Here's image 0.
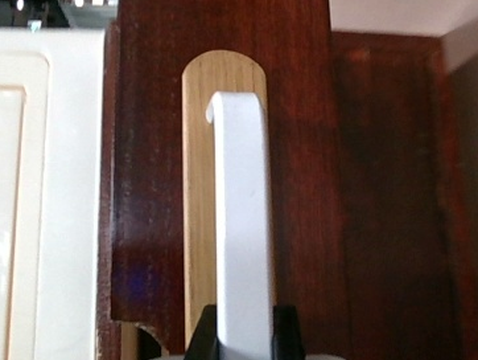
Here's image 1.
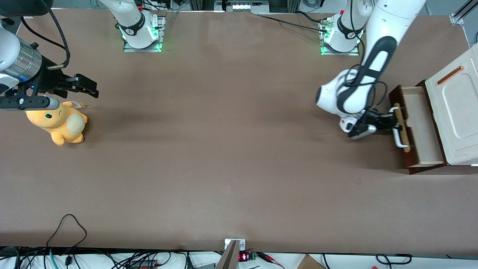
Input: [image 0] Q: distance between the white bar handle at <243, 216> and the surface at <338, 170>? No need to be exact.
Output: Estimated: 6 cm.
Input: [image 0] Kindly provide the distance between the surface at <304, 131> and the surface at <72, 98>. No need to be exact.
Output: That's roughly 15 cm.
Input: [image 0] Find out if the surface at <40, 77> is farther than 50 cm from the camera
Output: No.
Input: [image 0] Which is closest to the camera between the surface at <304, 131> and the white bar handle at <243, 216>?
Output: The white bar handle at <243, 216>, by the look of it.
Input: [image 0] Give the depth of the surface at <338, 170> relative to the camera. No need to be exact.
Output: 18 cm from the camera.
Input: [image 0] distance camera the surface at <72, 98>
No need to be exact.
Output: Estimated at 28 cm.
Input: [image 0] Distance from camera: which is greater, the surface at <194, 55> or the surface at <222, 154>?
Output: It's the surface at <194, 55>.
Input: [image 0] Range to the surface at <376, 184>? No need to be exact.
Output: 29 cm, roughly.
